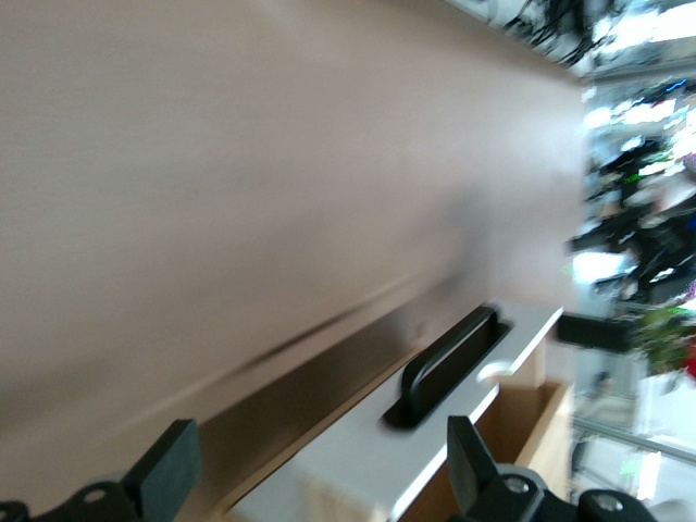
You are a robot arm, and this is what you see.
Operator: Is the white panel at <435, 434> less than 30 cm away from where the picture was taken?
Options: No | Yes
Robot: No
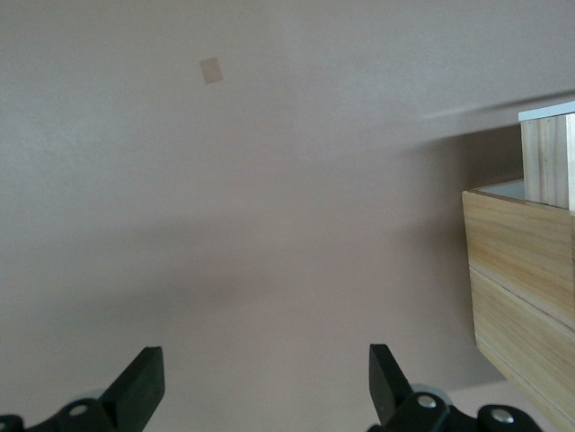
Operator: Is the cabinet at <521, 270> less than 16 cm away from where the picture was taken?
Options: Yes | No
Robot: No
